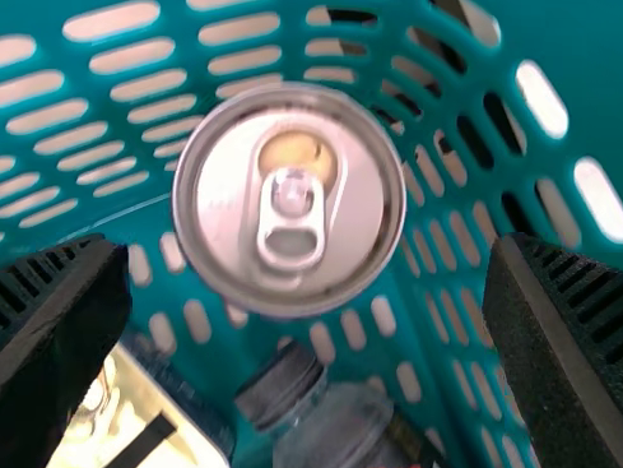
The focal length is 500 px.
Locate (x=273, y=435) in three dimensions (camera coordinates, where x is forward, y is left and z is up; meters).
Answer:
(0.218, 0.016, -0.086)

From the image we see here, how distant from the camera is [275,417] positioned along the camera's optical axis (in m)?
0.21

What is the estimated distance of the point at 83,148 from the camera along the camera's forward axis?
194 mm

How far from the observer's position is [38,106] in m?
0.16

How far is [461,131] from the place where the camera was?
0.17 meters

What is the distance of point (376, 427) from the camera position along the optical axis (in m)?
0.20

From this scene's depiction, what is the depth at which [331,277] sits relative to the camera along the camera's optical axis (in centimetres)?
12.0

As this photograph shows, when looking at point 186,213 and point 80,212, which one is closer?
point 186,213

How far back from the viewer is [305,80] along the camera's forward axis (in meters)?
0.20

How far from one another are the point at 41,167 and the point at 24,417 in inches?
5.49

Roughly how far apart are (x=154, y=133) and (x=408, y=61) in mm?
105

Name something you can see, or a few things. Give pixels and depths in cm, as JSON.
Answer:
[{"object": "pale tin", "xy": [143, 453], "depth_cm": 20.9}, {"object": "can", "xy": [289, 198], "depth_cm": 11.8}, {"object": "dark-capped bottle", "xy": [335, 448], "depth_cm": 20.2}]

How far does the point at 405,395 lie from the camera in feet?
0.88

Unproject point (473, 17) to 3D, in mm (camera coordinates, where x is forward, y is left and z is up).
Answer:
(133, -45, 61)

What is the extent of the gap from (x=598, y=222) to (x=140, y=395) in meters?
0.18

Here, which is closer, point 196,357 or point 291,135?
point 291,135

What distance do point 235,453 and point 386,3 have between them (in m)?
0.21

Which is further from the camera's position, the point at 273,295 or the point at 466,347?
the point at 466,347
